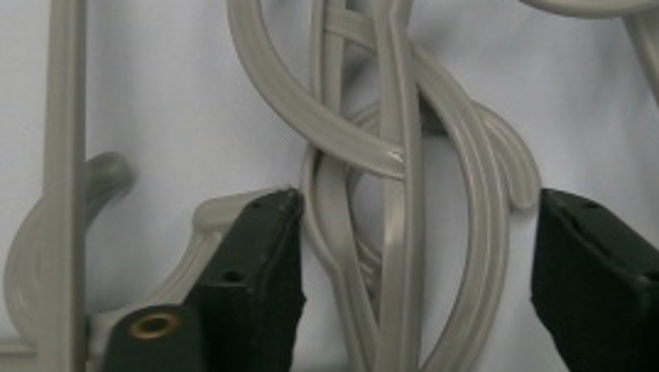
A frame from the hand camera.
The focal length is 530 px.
Operator: In the actual world, the spot at (324, 211) is how far from the spot at (363, 363)?
Robot: 40 mm.
Operator: Could you estimate how far the spot at (104, 307) is from the camera?
Robot: 156 mm.
Operator: What's the z-distance of the spot at (322, 243) from the camera?
Robot: 138 mm.
Operator: If I drew a straight line from the spot at (613, 135) to the spot at (104, 307), how long would it be?
Robot: 157 mm.
Operator: Let me know whether the spot at (324, 211) is farther from the camera than 100 mm.
Robot: Yes.
